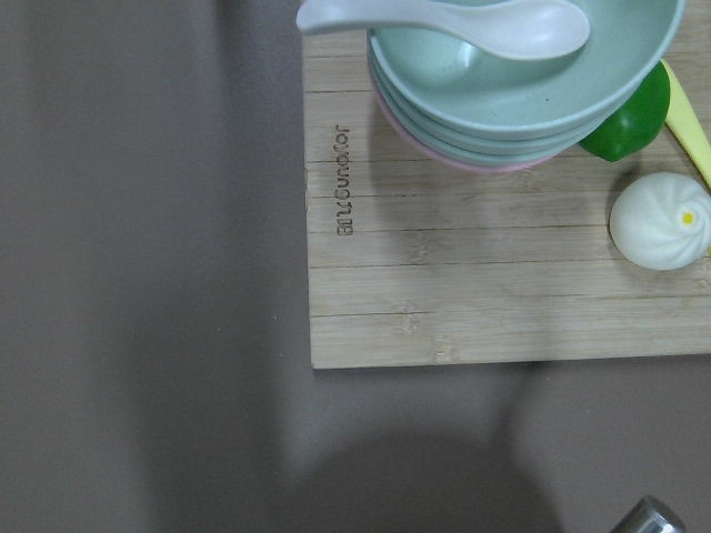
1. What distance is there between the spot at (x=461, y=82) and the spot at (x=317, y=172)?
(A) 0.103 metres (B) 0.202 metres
(A) 0.103 metres
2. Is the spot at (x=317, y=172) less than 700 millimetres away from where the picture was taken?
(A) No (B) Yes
(B) Yes
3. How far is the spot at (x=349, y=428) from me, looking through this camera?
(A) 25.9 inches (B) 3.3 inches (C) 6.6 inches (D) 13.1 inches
(D) 13.1 inches
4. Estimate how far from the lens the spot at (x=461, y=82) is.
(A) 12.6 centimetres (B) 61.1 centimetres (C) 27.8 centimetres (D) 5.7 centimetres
(C) 27.8 centimetres
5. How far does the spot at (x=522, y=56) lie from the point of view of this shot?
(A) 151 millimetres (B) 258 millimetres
(B) 258 millimetres
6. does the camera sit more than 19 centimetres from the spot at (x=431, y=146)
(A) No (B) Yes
(B) Yes
